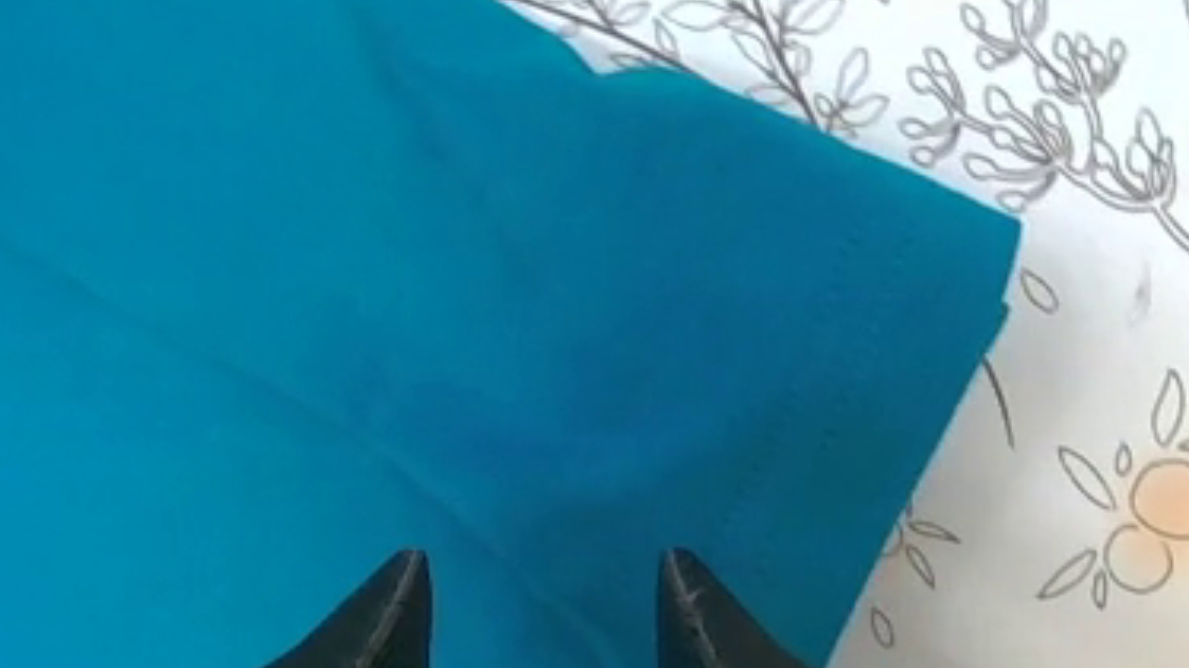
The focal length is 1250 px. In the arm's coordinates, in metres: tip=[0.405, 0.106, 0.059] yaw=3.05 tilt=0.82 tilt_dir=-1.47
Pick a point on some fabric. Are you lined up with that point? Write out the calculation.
Fabric: pixel (65, 252)
Where the gripper would land, going straight down: (596, 527)
Offset right in the picture ≈ -0.088 m
Offset up in the picture ≈ 0.042 m
Picture right, in the arm's axes = (cos(yaw), sin(yaw)) = (cos(3.05), sin(3.05)) = (-0.996, 0.091)
Picture up, in the arm's axes = (-sin(yaw), cos(yaw)) = (-0.091, -0.996)
Move = offset right * picture right + offset up * picture up = -0.088 * (-0.996, 0.091) + 0.042 * (-0.091, -0.996) = (0.084, -0.050) m
New position = tip + move = (0.405, 0.106) + (0.084, -0.050) = (0.489, 0.056) m
Distance to move = sqrt(0.084^2 + (-0.050)^2) = 0.098 m
Lined up (within 0.02 m)? 0.098 >= 0.02, so no
